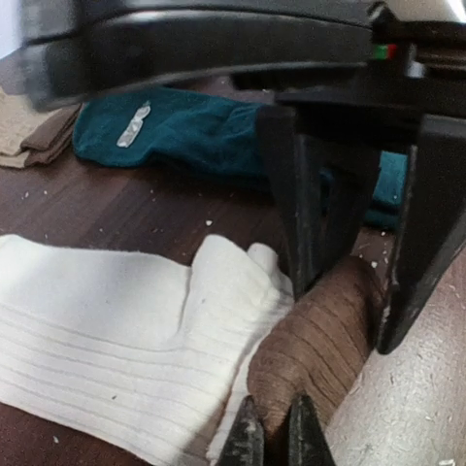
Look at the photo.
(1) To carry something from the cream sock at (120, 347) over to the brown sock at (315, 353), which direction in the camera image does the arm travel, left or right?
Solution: Right.
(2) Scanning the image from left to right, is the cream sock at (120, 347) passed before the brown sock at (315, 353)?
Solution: Yes.
